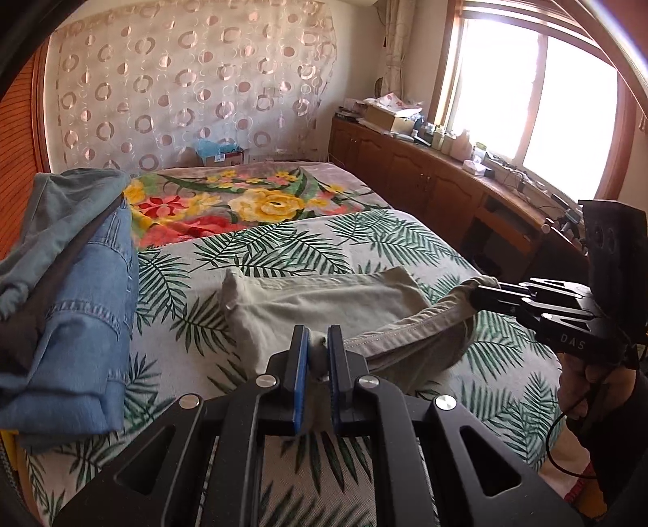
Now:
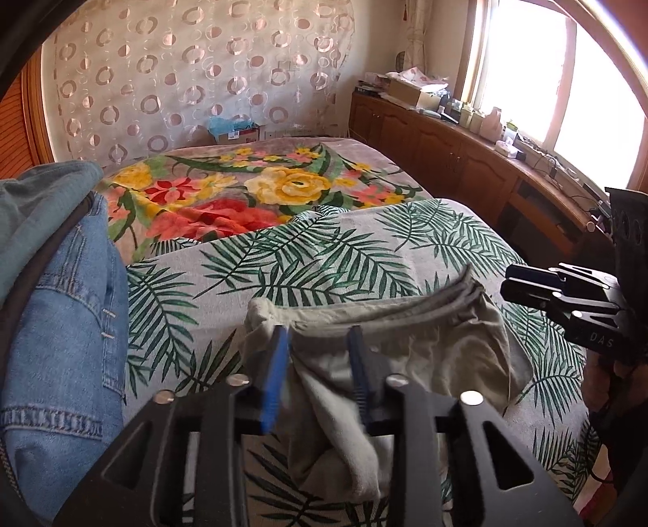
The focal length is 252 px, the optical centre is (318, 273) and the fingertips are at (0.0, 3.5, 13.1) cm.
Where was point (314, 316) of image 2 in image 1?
[270, 283]
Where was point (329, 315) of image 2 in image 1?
[281, 282]
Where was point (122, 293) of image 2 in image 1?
[135, 267]
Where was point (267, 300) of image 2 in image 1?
[239, 271]
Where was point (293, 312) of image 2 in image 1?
[255, 279]
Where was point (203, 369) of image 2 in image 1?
[192, 314]
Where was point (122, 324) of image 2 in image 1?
[135, 286]
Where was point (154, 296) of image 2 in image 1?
[159, 271]
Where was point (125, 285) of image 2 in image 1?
[137, 264]
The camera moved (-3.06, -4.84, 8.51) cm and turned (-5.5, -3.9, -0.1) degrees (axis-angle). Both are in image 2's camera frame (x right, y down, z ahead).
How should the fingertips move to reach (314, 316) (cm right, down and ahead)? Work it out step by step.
In image 1: (270, 283)
Lens distortion: small
With the camera's turn undone = (270, 283) rotated by (5.5, 3.9, 0.1) degrees = (288, 259)
Parallax in y = 259 - 316 = -57 px
Pixels from centre = 259 - 273 = -14 px
Depth = (focal length * move down - pixels from centre * move ahead) / parallax = (252 * (-4.84) - (-14) * 8.51) / (-57) = (-1219.68 - (-119.14)) / (-57) = -1100.54 / (-57) = 19.3 cm
Right of the camera ≈ -0.2 cm
Down from the camera ≈ 3.4 cm
Offset = (right, down, depth) - fingertips = (-0.2, 3.4, 19.3) - (0.0, 3.5, 13.1) = (-0.2, -0.1, 6.2) cm
Between the fingers? no
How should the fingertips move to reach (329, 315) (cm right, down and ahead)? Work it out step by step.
In image 1: (281, 282)
Lens distortion: small
With the camera's turn undone = (281, 282) rotated by (5.5, 3.9, 0.1) degrees = (298, 258)
Parallax in y = 258 - 315 = -57 px
Pixels from centre = 258 - 273 = -15 px
Depth = (focal length * move down - pixels from centre * move ahead) / parallax = (252 * (-4.84) - (-15) * 8.51) / (-57) = (-1219.68 - (-127.65)) / (-57) = -1092.03 / (-57) = 19.2 cm
Right of the camera = (x - centre x) * depth / focal length = (329 - 318) * 19.2 / 252 = 0.8 cm
Down from the camera = (y - centre y) * depth / focal length = (315 - 273) * 19.2 / 252 = 3.2 cm
Offset = (right, down, depth) - fingertips = (0.8, 3.2, 19.2) - (0.0, 3.5, 13.1) = (0.8, -0.3, 6.1) cm
Between the fingers? no
